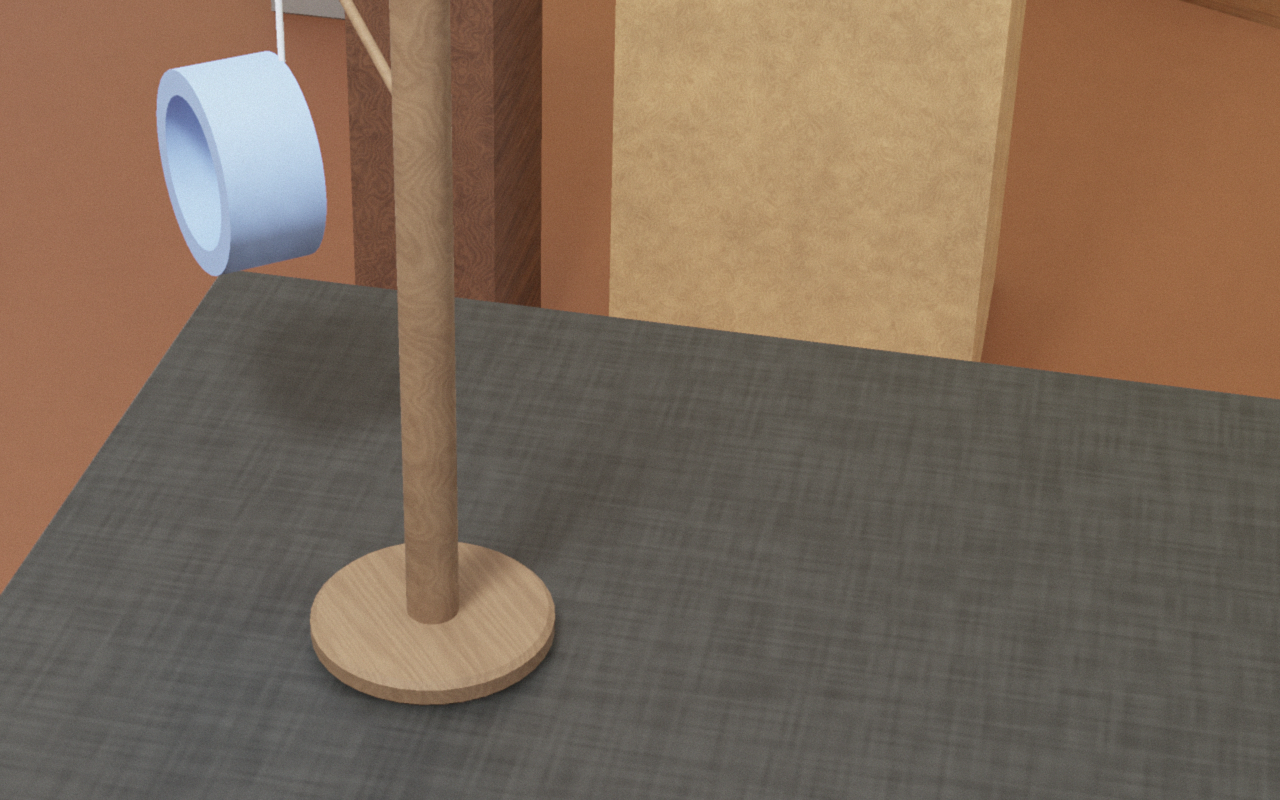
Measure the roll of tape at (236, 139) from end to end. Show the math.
Actual size ≈ 9.8 cm
Edges: (221, 60), (262, 265)
Size in the image = √((262 − 221)² + (265 − 60)²) = 209 px
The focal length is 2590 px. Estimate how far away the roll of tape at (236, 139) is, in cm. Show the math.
Distance = focal length × actual size ÷ size in the image = 2590 × 9.8 ÷ 209 = 121.4 cm
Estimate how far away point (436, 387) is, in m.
1.145
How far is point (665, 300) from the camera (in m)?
2.439
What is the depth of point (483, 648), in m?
1.200
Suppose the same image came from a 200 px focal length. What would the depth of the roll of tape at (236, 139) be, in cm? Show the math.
Distance = focal length × actual size ÷ size in the image = 200 × 9.8 ÷ 209 = 9.4 cm
